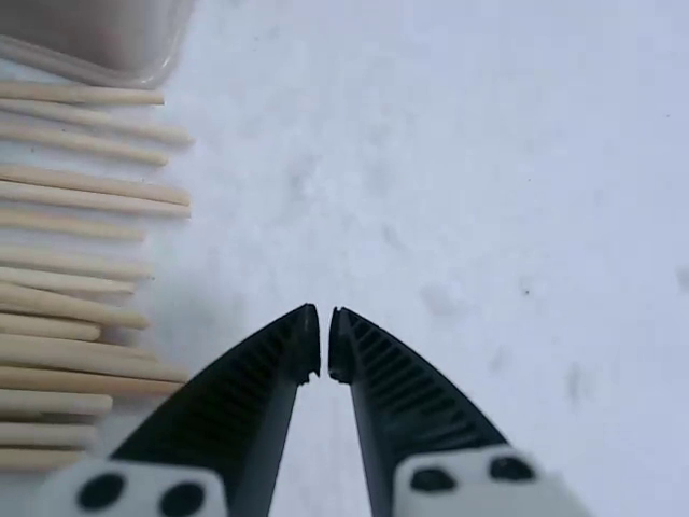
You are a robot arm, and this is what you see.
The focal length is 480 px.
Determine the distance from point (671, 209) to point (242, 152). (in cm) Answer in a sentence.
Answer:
In the real scene, point (671, 209) and point (242, 152) are separated by 23cm, point to point.
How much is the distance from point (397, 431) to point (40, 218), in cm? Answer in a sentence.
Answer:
The actual distance between point (397, 431) and point (40, 218) is close to 14cm.
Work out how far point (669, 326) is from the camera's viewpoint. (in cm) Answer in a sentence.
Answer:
The depth at point (669, 326) is 24cm.
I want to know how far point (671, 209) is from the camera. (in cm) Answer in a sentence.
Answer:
The depth of point (671, 209) is 26cm.
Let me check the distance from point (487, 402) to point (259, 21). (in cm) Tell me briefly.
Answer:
Straight-line distance, point (487, 402) to point (259, 21): 19cm.
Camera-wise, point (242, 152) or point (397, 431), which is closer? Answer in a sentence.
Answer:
Looking at point (242, 152) and point (397, 431), what sits nearer the lens is point (397, 431).
